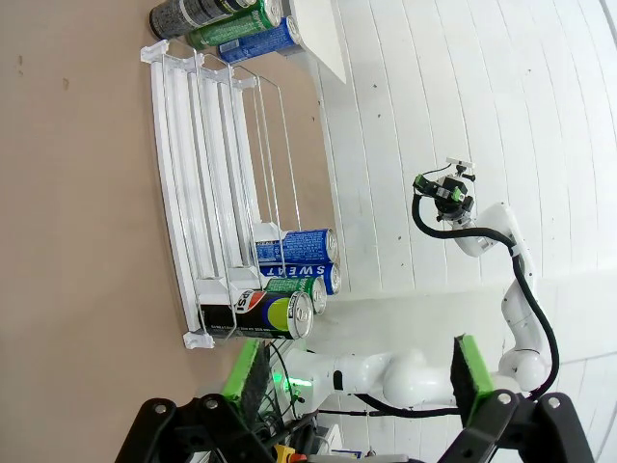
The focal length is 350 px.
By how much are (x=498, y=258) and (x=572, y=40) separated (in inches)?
55.52

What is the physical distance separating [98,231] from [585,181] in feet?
7.119

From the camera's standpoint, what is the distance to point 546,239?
64.57 inches

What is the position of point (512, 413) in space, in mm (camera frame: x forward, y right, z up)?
(80, 59, -51)

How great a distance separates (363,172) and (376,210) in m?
0.228

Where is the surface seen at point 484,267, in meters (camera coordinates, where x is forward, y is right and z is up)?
(1.784, 0.986, -0.176)

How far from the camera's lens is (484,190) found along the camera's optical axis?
5.644 ft

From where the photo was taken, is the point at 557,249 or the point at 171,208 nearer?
the point at 171,208

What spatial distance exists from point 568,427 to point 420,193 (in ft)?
2.633

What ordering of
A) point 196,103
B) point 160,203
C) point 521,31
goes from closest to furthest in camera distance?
point 160,203
point 196,103
point 521,31

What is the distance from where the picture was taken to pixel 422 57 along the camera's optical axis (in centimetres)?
170.9

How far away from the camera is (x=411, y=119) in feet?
5.882

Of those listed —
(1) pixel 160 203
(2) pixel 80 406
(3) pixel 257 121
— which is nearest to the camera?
(2) pixel 80 406

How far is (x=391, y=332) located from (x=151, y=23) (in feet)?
6.503

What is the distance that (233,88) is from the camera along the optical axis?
21.17 inches

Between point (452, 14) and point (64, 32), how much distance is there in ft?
6.678

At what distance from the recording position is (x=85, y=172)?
0.941ft

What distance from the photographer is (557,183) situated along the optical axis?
1.577 meters

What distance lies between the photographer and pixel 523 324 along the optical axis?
2.475 ft

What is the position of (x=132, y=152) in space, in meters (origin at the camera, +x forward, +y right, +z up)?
(0.346, -0.193, 0.092)

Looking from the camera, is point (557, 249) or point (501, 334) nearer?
point (557, 249)

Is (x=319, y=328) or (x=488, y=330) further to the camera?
(x=319, y=328)

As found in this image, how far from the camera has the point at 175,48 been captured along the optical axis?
0.416 metres
